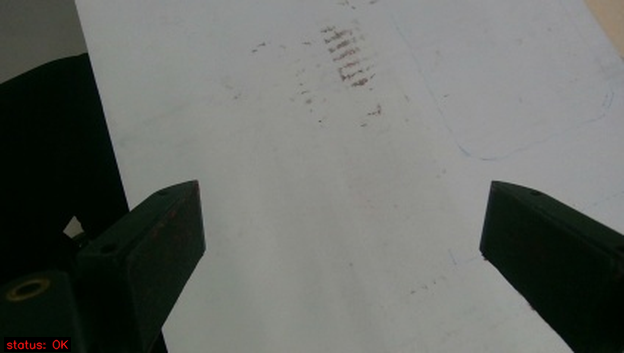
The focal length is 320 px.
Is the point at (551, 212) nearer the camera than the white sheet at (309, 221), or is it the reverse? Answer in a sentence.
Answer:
In this photo, of the point at (551, 212) and the white sheet at (309, 221), the one closer to the camera is the point at (551, 212).
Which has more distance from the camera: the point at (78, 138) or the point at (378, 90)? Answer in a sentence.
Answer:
Comparing the point at (378, 90) with the point at (78, 138), the object at greater depth is the point at (78, 138).
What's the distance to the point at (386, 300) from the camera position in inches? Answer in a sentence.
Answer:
The point at (386, 300) has a depth from the camera of 10.7 inches.
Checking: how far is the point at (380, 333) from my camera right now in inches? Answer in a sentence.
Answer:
The camera is separated from the point at (380, 333) by 10.4 inches.
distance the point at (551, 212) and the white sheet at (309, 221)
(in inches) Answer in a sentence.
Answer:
The distance from the point at (551, 212) to the white sheet at (309, 221) is 8.6 inches.
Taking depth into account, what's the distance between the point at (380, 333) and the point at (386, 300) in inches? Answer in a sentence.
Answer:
The distance of the point at (380, 333) from the point at (386, 300) is about 1.0 inches.
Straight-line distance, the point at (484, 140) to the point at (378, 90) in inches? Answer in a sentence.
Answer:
From the point at (484, 140) to the point at (378, 90) it is 4.4 inches.
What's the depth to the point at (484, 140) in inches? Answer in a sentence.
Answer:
The depth of the point at (484, 140) is 12.0 inches.
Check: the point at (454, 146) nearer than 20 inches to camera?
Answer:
yes
